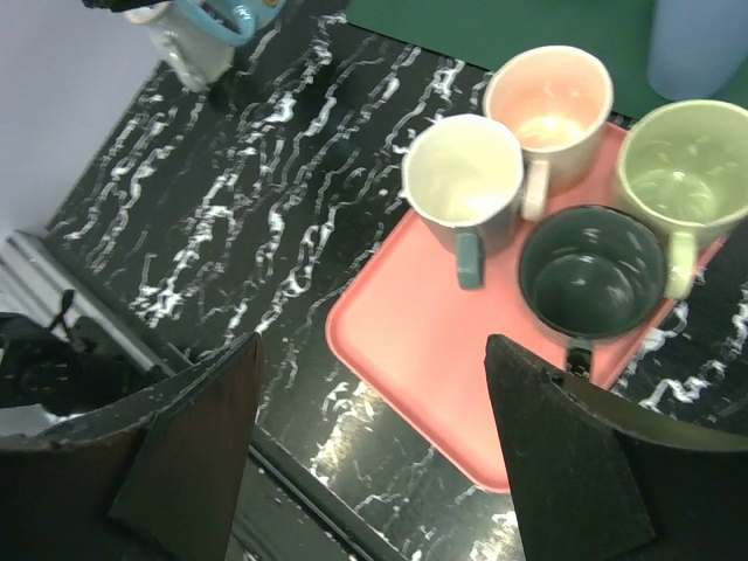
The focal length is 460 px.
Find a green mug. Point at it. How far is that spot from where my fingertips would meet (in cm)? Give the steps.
Where the fingertips would meet: pixel (373, 345), depth ≈ 14.9 cm
Green mug: pixel (681, 174), depth ≈ 35.2 cm
Forward = object depth - fingertip depth = 35.2 - 14.9 = 20.3 cm
Right of the fingertips ≈ 23.7 cm
Down from the fingertips ≈ -10.5 cm
Distance = √(forward² + right² + down²) = √(20.3² + 23.7² + (-10.5)²) = 32.9 cm
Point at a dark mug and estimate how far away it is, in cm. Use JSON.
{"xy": [593, 271], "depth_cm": 35.9}
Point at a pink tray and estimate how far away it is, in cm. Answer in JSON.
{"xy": [406, 330], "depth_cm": 40.9}
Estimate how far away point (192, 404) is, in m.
0.093
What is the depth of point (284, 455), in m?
0.421
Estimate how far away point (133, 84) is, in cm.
62.4
